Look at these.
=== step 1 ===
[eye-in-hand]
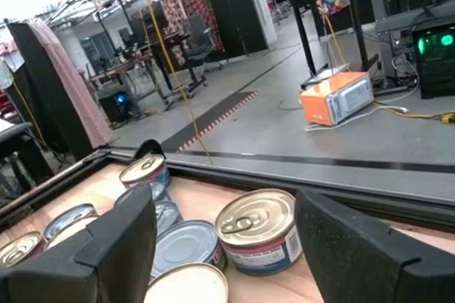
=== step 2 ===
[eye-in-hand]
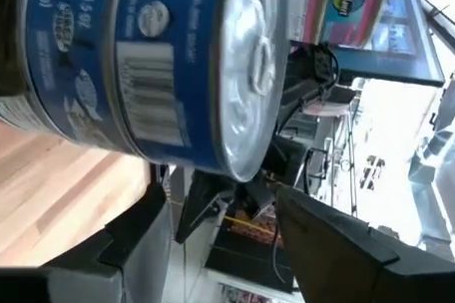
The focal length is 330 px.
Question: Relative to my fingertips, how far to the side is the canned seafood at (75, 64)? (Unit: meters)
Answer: 0.046 m to the left or so.

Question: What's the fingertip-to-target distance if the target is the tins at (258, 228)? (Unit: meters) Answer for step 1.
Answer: Close to 0.217 m.

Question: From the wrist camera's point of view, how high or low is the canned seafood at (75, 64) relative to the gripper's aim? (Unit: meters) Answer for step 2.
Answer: Shift 0.045 m up to line up.

